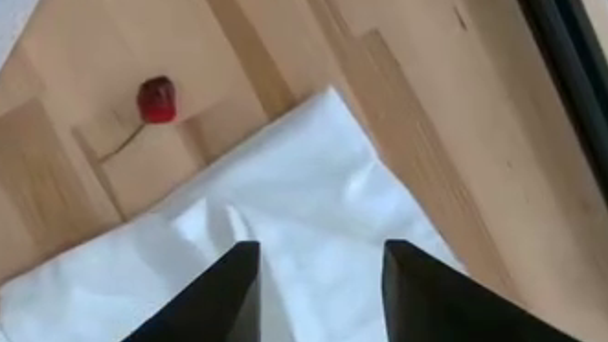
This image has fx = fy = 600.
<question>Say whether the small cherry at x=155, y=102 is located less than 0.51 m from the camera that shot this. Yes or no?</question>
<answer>yes</answer>
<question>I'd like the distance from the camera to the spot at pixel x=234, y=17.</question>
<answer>Looks like 292 mm.</answer>
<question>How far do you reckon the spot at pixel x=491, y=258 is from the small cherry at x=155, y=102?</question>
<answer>Close to 196 mm.</answer>
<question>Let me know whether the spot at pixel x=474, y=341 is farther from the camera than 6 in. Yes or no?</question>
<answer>no</answer>
